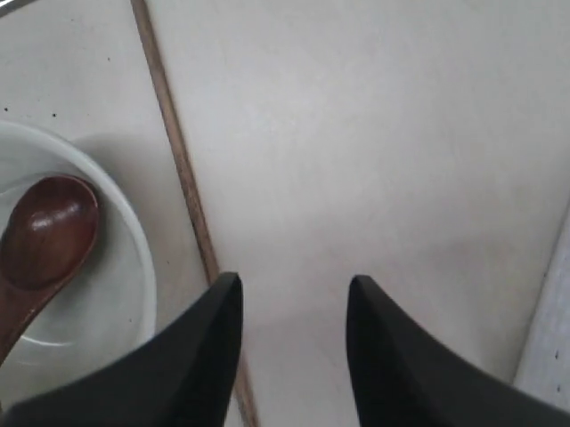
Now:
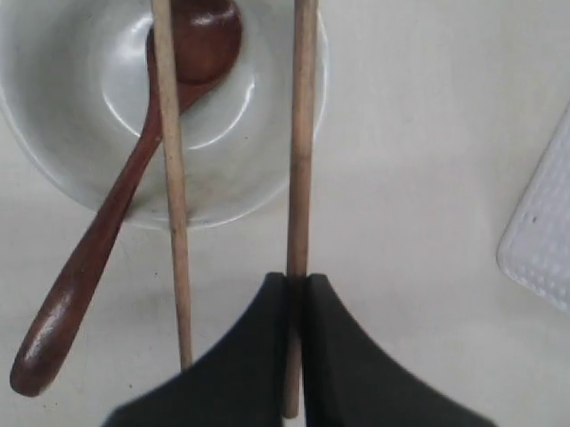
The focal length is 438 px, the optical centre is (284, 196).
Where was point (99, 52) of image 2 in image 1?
out of view
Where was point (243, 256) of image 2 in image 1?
out of view
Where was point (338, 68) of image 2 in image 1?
[230, 219]
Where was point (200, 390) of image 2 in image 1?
on the gripper
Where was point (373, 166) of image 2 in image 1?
[298, 323]
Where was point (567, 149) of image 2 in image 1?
out of view
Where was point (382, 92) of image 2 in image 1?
[289, 234]
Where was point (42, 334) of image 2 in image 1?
out of view
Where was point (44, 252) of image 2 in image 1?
out of view
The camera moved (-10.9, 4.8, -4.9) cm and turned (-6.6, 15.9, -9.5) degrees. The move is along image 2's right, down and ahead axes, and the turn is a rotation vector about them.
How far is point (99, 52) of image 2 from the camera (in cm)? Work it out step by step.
Match in image 1: out of view, so can't triangulate
Estimated depth ~ 20.7 cm
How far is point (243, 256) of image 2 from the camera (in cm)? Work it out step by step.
Match in image 1: out of view, so can't triangulate
Estimated depth ~ 24.4 cm
